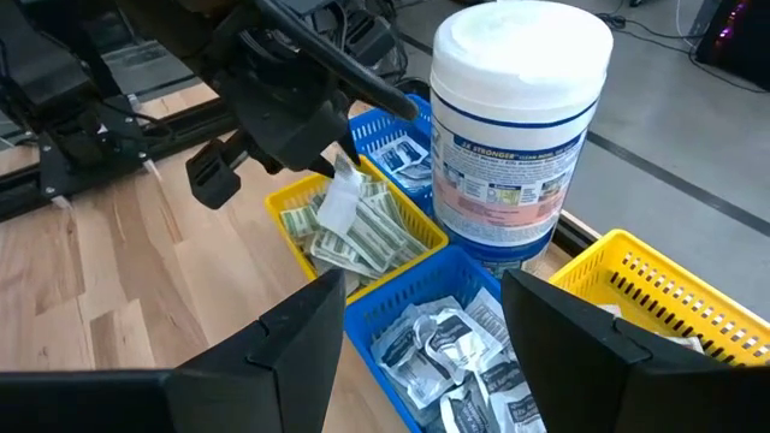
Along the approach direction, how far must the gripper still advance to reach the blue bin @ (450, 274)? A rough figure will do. 195 millimeters
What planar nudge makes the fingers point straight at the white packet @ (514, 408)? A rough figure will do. right 67 millimeters, down 147 millimeters
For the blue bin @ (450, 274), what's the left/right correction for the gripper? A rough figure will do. right 37 millimeters
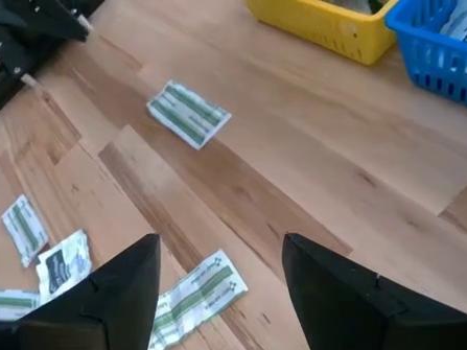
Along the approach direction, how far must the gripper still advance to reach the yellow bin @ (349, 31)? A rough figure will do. 142 millimeters
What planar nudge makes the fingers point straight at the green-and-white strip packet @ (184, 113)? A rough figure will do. left 21 millimeters, up 12 millimeters
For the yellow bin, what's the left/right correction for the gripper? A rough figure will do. right 89 millimeters
